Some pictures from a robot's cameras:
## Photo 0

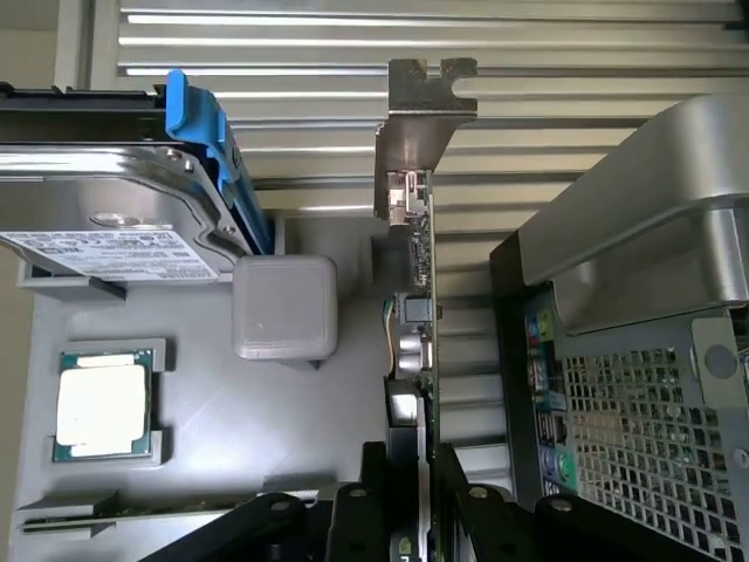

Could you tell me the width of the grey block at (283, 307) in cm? 2.8
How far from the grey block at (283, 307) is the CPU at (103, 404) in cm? 16.3
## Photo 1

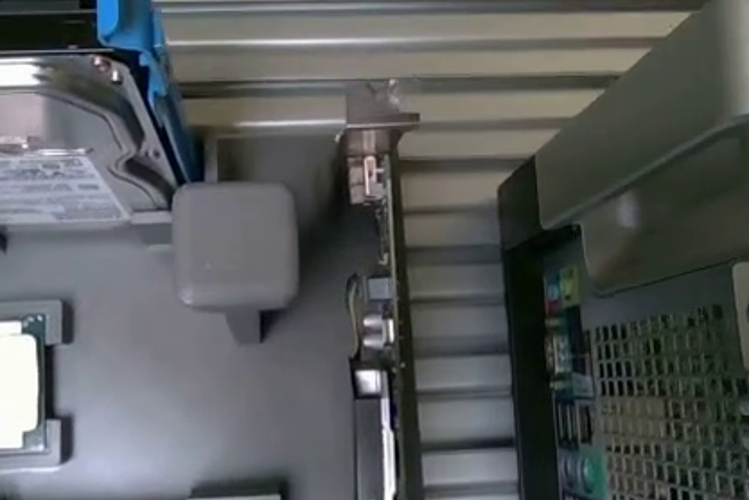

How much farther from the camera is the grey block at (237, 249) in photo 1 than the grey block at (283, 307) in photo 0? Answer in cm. 3.6
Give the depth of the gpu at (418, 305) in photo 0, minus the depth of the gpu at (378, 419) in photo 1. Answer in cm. -7.9
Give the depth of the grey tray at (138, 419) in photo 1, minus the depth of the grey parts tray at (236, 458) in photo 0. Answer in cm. 4.3
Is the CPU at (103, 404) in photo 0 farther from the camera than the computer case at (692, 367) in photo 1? Yes.
